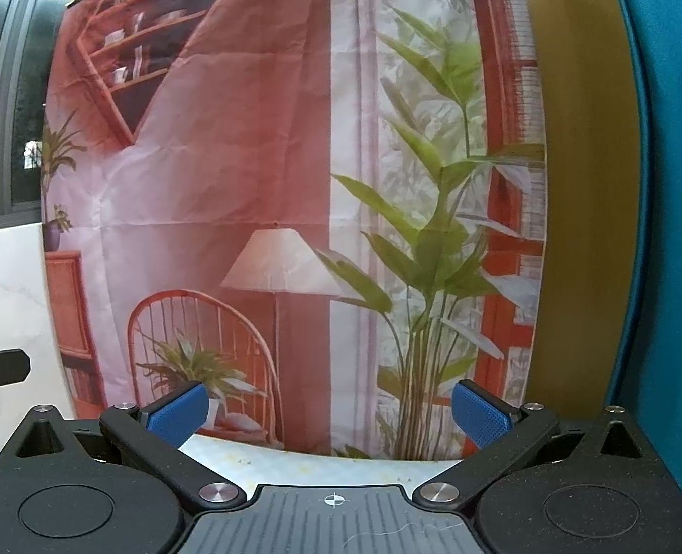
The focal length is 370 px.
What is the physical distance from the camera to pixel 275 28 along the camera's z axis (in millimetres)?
622

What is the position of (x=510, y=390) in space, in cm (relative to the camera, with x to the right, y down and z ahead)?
(33.7, 22.0, 66.5)

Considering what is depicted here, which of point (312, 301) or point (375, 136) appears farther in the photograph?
point (312, 301)

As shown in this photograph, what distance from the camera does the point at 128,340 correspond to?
82.8cm

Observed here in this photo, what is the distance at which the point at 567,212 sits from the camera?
62.2 cm

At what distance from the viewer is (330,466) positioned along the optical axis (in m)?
0.668

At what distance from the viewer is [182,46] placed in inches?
25.89

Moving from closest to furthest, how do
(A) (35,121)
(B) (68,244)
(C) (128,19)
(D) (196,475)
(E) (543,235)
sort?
1. (D) (196,475)
2. (E) (543,235)
3. (C) (128,19)
4. (B) (68,244)
5. (A) (35,121)

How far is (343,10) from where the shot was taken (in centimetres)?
59.4

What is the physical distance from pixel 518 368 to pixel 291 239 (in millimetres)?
502

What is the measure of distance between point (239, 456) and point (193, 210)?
0.516 m

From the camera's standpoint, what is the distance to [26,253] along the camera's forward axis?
0.890 m

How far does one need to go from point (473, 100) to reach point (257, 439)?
0.846 meters

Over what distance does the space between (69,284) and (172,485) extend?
105.4 centimetres

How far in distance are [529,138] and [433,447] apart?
0.636m

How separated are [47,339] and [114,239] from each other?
56.1cm

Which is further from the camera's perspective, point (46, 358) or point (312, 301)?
point (46, 358)

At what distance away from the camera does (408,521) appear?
49 mm

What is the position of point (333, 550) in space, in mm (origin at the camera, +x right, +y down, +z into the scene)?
(-1, 39, 43)

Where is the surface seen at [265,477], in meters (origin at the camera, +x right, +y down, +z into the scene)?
(-0.140, 0.375, 0.622)

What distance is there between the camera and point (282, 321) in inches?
28.83

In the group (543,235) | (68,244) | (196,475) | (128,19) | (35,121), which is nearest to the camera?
(196,475)

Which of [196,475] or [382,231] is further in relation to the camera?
[382,231]
